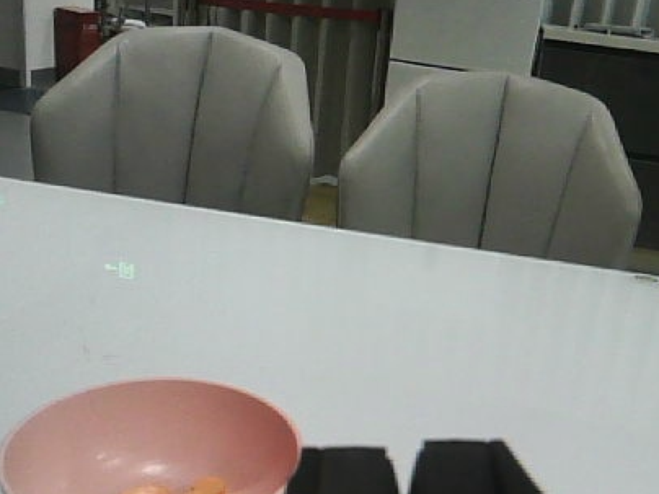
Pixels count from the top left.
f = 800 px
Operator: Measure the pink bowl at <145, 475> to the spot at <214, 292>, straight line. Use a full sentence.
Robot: Measured point to point, the pink bowl at <145, 475> and the spot at <214, 292> are 30.4 cm apart.
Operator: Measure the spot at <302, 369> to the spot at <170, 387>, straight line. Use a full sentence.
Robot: Measured point to point, the spot at <302, 369> and the spot at <170, 387> are 17.1 cm apart.
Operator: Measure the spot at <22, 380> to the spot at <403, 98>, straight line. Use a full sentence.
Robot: Measured point to point, the spot at <22, 380> and the spot at <403, 98> are 90.4 cm apart.
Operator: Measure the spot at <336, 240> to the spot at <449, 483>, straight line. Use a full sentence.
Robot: Measured point to point, the spot at <336, 240> and the spot at <449, 483> are 79.2 cm apart.
